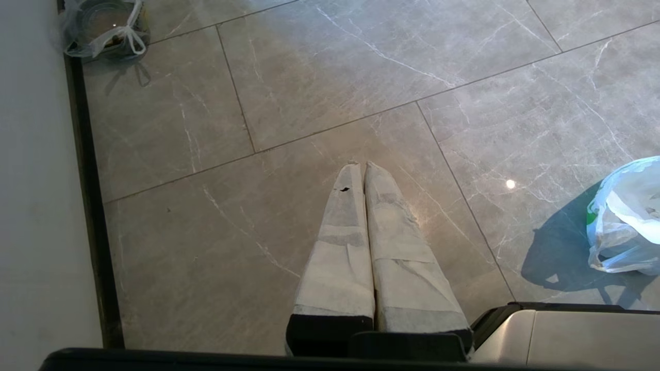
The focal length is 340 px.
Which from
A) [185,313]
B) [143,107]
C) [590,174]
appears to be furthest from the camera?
[143,107]

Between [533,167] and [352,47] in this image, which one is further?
[352,47]

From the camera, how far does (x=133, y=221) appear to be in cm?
74.4

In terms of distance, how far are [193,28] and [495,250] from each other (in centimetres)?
94.5

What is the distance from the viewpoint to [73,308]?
595mm

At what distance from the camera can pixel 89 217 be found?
0.72 meters

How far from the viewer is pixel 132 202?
0.76 meters

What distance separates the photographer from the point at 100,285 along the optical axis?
0.68 metres

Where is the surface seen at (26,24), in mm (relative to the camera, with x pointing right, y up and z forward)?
(-661, 366, 732)

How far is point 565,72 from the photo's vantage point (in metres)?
0.84

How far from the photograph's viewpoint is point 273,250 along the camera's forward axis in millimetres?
717

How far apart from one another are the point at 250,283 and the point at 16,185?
43.7 centimetres

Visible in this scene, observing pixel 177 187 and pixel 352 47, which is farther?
pixel 352 47

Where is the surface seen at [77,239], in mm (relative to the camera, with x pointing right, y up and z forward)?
(-500, -95, 662)

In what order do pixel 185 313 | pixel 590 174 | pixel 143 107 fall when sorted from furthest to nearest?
pixel 143 107 → pixel 590 174 → pixel 185 313

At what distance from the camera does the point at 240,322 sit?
0.67 metres

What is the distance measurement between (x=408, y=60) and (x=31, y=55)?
856 mm

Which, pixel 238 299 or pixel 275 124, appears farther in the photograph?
pixel 275 124

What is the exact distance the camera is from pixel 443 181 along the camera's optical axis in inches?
29.82

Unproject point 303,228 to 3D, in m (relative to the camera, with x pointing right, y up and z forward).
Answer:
(-0.056, -0.079, 0.731)

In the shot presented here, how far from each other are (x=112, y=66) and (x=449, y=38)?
2.924 feet

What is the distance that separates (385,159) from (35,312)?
2.270 ft

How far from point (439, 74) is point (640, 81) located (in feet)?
1.62
